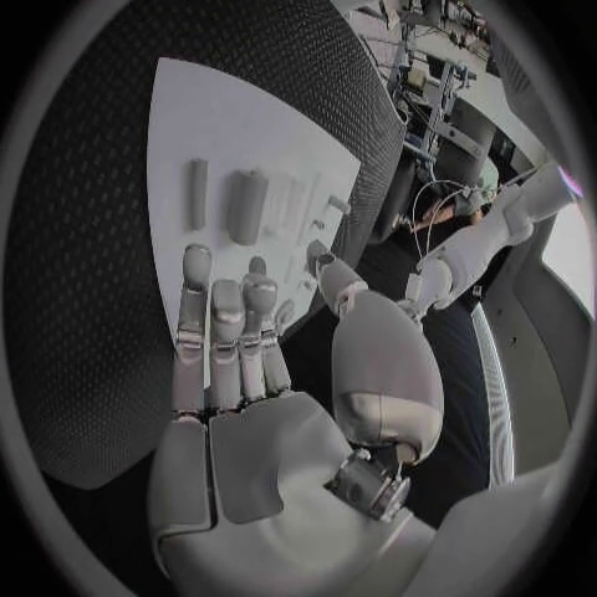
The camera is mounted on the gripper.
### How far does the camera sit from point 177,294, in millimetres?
Roughly 159 millimetres.

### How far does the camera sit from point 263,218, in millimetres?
Roughly 195 millimetres.

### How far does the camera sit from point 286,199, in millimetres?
Roughly 211 millimetres.

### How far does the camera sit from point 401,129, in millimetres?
Roughly 371 millimetres.

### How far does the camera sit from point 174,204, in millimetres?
Roughly 115 millimetres.

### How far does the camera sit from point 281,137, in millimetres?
Roughly 155 millimetres.

